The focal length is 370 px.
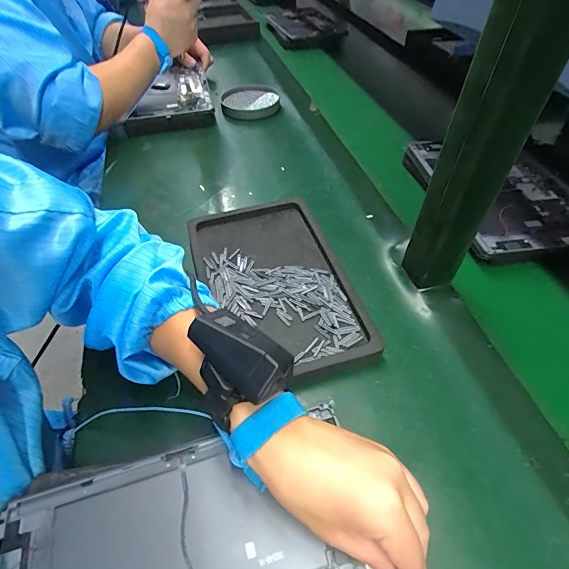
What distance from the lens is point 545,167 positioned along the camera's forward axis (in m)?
0.551

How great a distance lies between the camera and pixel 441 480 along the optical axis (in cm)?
29.2

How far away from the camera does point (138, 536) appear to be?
10.31 inches

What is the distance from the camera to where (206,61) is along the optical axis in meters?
0.801

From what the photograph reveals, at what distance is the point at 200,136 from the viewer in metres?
0.656

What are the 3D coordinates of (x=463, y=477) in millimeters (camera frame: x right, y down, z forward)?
(140, 151, 291)

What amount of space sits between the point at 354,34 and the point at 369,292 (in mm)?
959

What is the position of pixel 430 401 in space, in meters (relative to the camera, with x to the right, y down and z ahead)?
(0.131, 0.105, 0.332)

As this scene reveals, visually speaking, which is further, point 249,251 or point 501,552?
point 249,251

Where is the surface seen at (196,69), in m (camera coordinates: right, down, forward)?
(-0.185, -0.452, 0.781)

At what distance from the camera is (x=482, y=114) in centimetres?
28.4

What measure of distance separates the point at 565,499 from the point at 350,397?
0.560 ft

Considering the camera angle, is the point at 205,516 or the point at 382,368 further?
the point at 382,368

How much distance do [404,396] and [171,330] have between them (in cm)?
21.2

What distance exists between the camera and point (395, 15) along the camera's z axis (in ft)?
4.048

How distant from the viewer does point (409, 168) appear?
1.906 feet

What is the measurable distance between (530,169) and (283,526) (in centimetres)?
56.9

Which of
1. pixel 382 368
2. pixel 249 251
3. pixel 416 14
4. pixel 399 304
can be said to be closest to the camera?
pixel 382 368

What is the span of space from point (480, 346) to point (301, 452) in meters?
0.225

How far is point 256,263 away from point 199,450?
0.690 ft

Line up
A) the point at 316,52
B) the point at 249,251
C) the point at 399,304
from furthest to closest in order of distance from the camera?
the point at 316,52, the point at 249,251, the point at 399,304

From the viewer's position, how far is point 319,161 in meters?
0.578

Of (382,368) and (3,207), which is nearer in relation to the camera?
(3,207)
